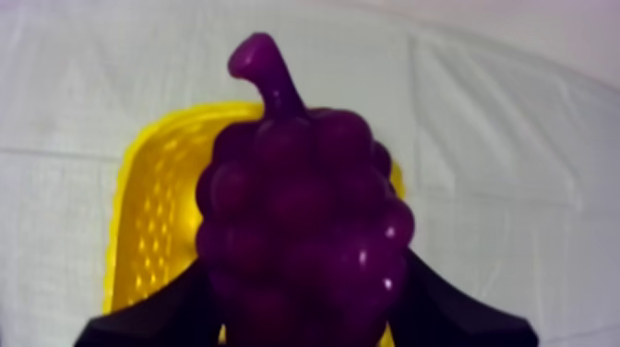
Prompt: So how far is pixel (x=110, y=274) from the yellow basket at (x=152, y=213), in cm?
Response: Roughly 6.6 cm in a straight line.

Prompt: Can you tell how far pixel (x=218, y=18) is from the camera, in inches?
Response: Its depth is about 13.1 in.

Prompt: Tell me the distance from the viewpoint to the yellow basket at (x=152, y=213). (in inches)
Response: Approximately 9.2 in.

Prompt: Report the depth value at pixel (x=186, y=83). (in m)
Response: Looks like 0.316 m.

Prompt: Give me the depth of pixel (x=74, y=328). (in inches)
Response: Close to 10.0 in.

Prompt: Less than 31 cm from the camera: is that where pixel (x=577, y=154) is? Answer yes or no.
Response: no

